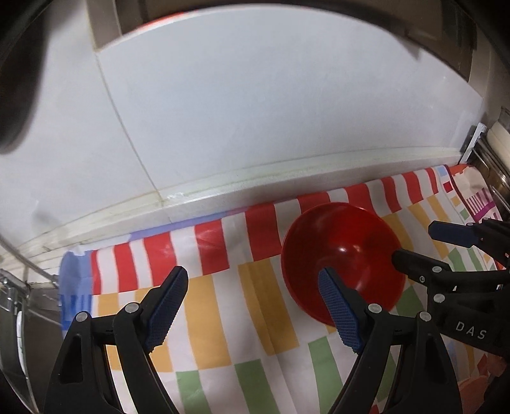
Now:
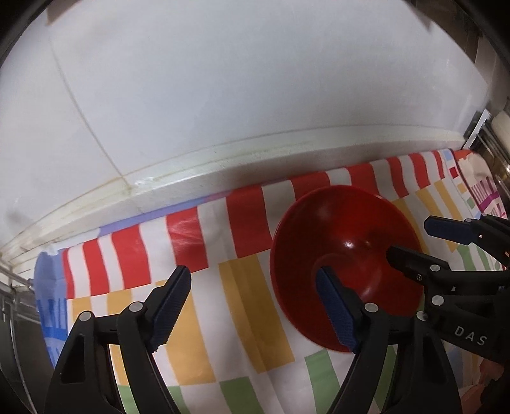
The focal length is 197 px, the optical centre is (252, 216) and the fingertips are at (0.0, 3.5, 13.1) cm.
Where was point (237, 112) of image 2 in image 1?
[256, 143]
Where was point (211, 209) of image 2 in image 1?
[232, 221]
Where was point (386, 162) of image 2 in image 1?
[380, 182]
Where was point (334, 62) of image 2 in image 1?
[333, 100]
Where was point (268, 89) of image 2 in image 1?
[280, 125]
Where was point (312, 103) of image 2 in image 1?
[315, 135]
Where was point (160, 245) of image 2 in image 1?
[188, 249]
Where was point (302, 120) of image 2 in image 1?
[307, 149]
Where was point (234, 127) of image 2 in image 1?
[253, 155]
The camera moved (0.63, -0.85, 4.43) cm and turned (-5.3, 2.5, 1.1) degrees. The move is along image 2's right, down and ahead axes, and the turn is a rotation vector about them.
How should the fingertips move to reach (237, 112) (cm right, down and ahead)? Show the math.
In image 1: (256, 143)
Lens distortion: too large to triangulate
Depth by eye: about 15.5 cm
Right of the camera: about -1.3 cm
Down from the camera: about -9.2 cm
Offset = (right, down, depth) - fingertips = (-1.3, -9.2, 15.5) - (0.0, 3.5, 13.1) = (-1.3, -12.7, 2.4) cm
Between the fingers? no
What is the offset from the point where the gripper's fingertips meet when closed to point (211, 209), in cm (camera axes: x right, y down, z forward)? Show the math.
In image 1: (232, 221)
Lens distortion: too large to triangulate
Depth by eye: about 19.0 cm
Right of the camera = (x - centre x) * depth / focal length = (211 - 252) * 19.0 / 197 = -4.0 cm
Down from the camera = (y - centre y) * depth / focal length = (209 - 216) * 19.0 / 197 = -0.7 cm
Offset = (right, down, depth) - fingertips = (-4.0, -0.7, 19.0) - (0.0, 3.5, 13.1) = (-4.0, -4.2, 5.9) cm
Between the fingers? no
